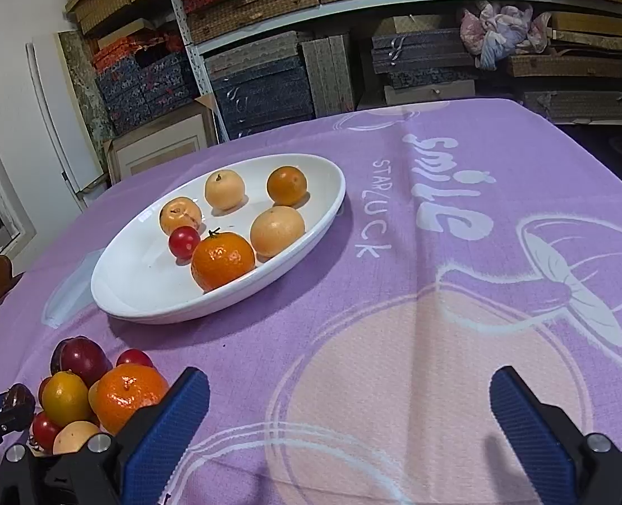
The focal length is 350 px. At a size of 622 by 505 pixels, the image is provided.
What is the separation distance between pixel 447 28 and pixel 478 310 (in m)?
1.294

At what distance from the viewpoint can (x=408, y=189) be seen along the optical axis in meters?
0.314

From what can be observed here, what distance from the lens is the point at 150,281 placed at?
0.991ft

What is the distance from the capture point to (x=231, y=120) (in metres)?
1.390

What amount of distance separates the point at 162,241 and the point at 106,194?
535 mm

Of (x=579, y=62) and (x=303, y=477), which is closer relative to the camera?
(x=303, y=477)

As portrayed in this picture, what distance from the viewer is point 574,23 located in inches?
30.19

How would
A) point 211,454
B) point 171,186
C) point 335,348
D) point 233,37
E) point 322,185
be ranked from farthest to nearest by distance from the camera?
1. point 233,37
2. point 171,186
3. point 322,185
4. point 335,348
5. point 211,454

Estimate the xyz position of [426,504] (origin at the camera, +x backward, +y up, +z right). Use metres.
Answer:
(-0.108, -0.104, 0.045)

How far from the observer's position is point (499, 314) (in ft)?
0.576

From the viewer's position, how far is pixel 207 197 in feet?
1.185

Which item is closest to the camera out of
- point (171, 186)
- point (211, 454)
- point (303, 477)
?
point (303, 477)

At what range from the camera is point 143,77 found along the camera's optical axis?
1.365 metres

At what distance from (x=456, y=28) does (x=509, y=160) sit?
3.476ft

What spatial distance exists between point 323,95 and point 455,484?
1.393m

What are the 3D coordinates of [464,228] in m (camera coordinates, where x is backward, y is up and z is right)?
(-0.249, 0.020, 0.119)

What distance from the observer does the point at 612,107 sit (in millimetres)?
869

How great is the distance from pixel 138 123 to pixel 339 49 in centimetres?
103.6

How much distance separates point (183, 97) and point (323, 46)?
2.200ft

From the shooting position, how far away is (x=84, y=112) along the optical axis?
1.357 m

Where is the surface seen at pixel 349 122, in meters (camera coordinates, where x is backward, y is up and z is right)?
(-0.579, 0.232, 0.063)

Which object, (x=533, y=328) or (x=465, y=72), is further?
(x=465, y=72)

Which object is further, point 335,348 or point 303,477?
point 335,348
